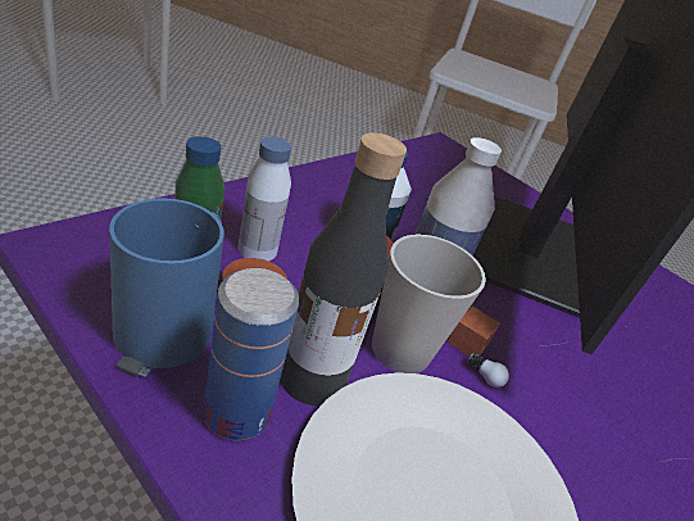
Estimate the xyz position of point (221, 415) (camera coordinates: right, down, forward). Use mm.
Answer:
(-91, 112, 395)

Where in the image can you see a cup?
[420,309]

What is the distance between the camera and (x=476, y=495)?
1.386ft

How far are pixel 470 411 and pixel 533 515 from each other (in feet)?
0.308

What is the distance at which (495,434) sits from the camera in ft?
1.523

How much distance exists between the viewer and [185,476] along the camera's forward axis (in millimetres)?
385

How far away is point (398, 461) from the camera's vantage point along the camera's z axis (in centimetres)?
43.0

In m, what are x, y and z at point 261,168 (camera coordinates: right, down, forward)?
(-0.084, -0.090, 0.527)

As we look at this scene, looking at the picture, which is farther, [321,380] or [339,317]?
[321,380]

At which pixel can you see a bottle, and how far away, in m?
[343, 277], 0.374 m

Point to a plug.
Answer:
(132, 367)

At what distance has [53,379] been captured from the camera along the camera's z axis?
1100 millimetres

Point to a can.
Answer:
(248, 350)

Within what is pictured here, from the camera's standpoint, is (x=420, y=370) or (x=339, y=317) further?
(x=420, y=370)

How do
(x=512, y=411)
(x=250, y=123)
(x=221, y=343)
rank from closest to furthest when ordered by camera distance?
(x=221, y=343) → (x=512, y=411) → (x=250, y=123)

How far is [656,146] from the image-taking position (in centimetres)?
44.5

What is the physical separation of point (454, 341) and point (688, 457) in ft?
0.788

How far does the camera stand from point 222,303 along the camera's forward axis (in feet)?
1.120

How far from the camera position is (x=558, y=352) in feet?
1.927

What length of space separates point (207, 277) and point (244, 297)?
82mm

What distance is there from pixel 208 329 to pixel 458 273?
23.0 cm
